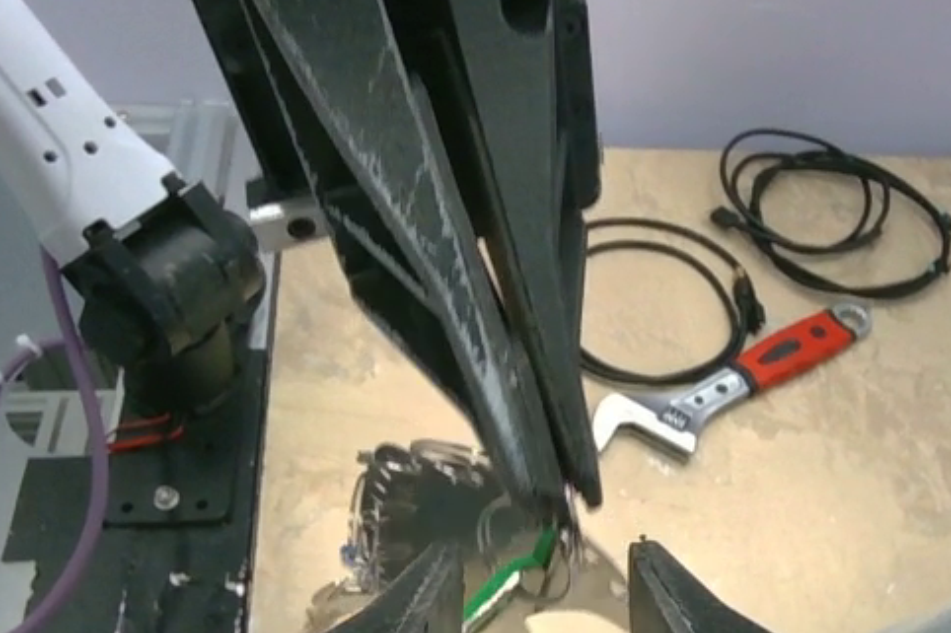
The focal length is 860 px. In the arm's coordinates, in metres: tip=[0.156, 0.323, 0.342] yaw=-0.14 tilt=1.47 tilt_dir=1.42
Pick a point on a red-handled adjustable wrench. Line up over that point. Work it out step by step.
Red-handled adjustable wrench: pixel (667, 417)
Going straight down, the gripper lands at: (547, 531)
Gap right in the picture: about 0.118 m
Gap up in the picture: about 0.259 m
Picture right, in the arm's axes = (cos(yaw), sin(yaw)) = (cos(-0.14), sin(-0.14)) = (0.990, -0.140)
Picture up, in the arm's axes = (-sin(yaw), cos(yaw)) = (0.140, 0.990)
Move = gap right * picture right + gap up * picture up = 0.118 * (0.990, -0.140) + 0.259 * (0.140, 0.990) = (0.153, 0.240) m
Target = tip + move = (0.156, 0.323) + (0.153, 0.240) = (0.309, 0.563) m
Distance to move = sqrt(0.153^2 + 0.240^2) = 0.285 m
Lined up before the move (within 0.02 m)? 0.285 >= 0.02, so no
